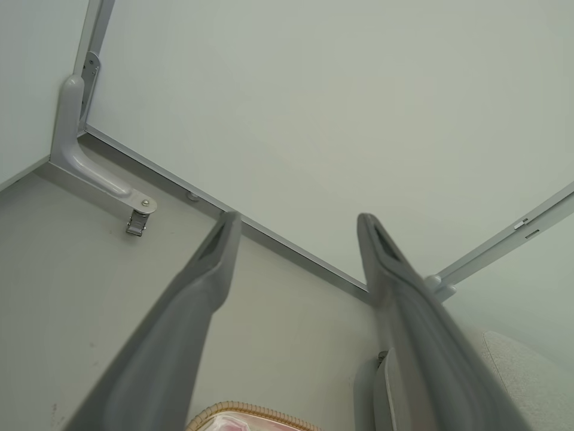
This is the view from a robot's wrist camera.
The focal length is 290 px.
[request] Could you estimate how far the spot at pixel x=25, y=93 is from the camera in inches?
[reply] I'd estimate 13.8 inches.
[request] Check: the spot at pixel x=308, y=100 nearer than 9.8 inches to camera? Write 1 for yes and 0 for no.
[reply] 0
[request] What is the depth value of the spot at pixel x=217, y=168 in inches?
[reply] Roughly 25.3 inches from the viewpoint.
[request] camera to the spot at pixel x=97, y=311 distance pls
Give it in inches.
[reply] 18.3 inches.
[request] Is the spot at pixel x=229, y=155 further away from the camera than the spot at pixel x=35, y=142? Write 1 for yes and 0 for no.
[reply] 1
[request] What's the range from the camera to the spot at pixel x=138, y=42 in inches?
[reply] 19.3 inches, roughly.
